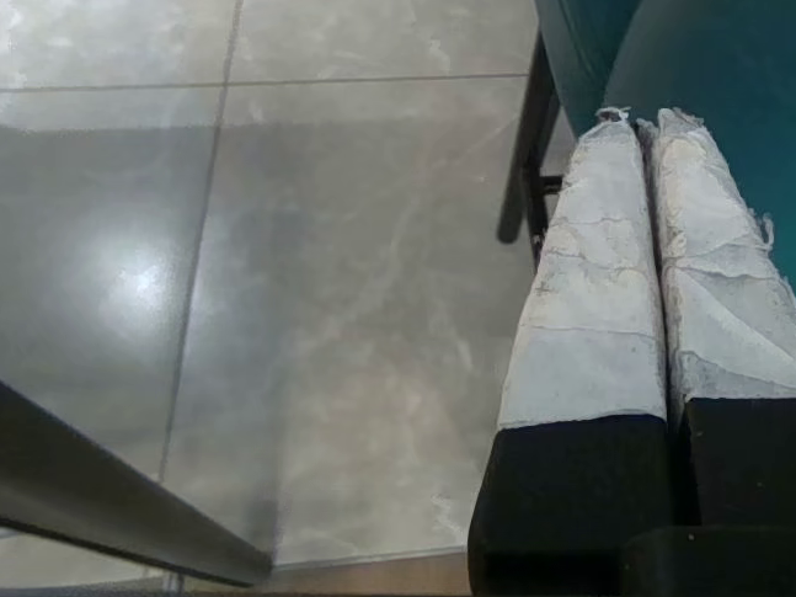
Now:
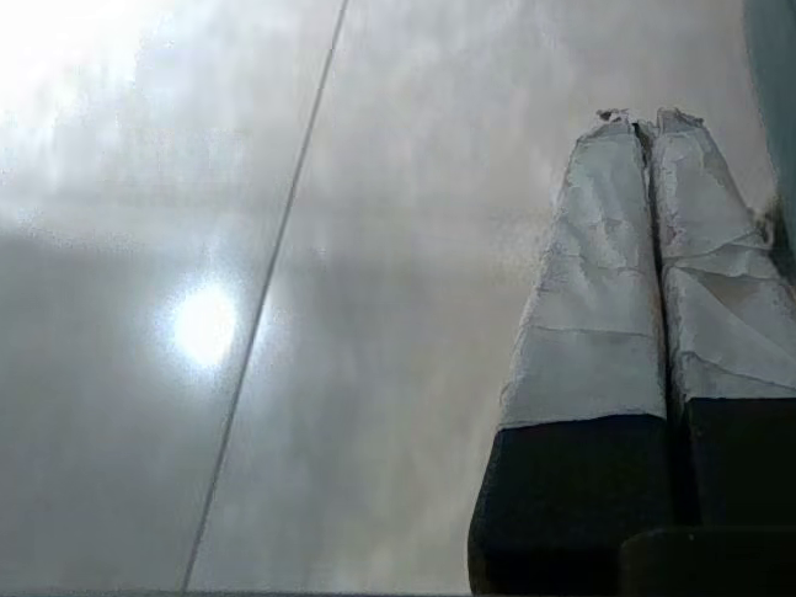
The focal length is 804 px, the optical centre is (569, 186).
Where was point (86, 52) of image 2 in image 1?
out of view
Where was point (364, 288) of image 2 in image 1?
[295, 144]
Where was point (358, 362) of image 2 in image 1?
[296, 198]
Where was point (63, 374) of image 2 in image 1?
[53, 225]
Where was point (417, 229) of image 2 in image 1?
[334, 98]
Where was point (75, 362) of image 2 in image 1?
[62, 215]
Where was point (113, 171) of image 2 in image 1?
[68, 71]
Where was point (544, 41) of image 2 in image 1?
out of view
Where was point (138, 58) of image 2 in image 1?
out of view
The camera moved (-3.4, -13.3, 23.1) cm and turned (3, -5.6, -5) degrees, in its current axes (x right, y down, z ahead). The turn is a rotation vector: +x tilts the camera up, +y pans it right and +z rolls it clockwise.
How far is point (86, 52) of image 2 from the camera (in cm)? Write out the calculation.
In image 1: out of view, so can't triangulate
Depth by eye ≈ 100.8 cm
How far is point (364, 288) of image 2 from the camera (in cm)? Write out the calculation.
In image 1: (295, 144)
Lens distortion: small
Corrected for the turn = (295, 144) rotated by (-3, 5.6, 5) degrees = (383, 167)
Shift in y = 167 − 288 = -121 px
Pixels from centre = 167 − 186 = -19 px
Depth = (focal length × move down − pixels from centre × move ahead) / shift = (804 × (-13.3) − (-19) × 23.1) / (-121) = (-10693.2 − (-438.9)) / (-121) = -10254.3 / (-121) = 84.7 cm
